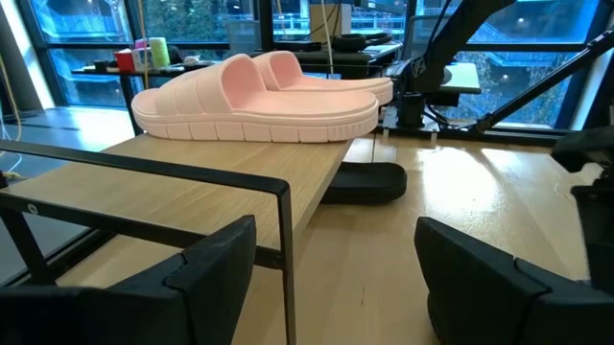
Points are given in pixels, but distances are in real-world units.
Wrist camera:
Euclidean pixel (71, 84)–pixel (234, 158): 4415mm.
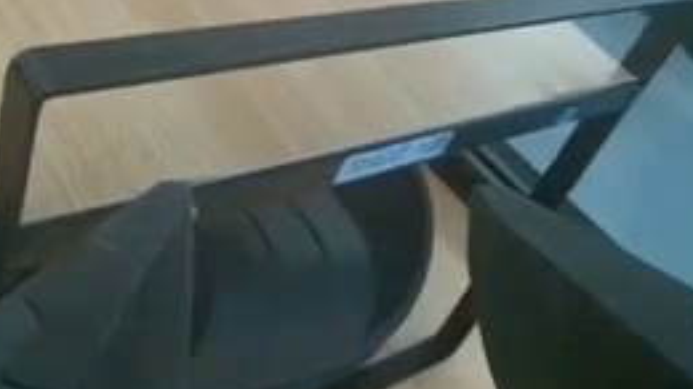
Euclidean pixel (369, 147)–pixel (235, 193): 37mm.
